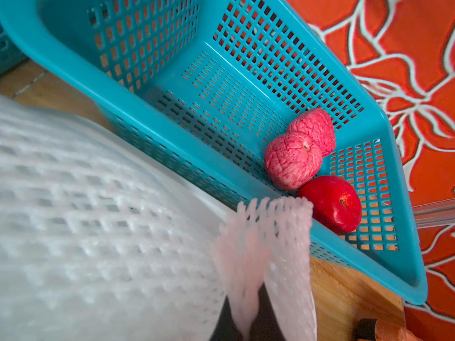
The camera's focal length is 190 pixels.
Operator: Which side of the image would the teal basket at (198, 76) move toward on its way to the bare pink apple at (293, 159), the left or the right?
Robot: Right
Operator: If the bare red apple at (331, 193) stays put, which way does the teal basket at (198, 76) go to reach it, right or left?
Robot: Right
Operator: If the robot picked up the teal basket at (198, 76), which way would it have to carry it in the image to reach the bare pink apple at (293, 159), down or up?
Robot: Down
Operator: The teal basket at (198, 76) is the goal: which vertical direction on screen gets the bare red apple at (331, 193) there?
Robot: Up
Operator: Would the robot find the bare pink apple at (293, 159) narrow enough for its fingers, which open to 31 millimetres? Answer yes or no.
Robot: No
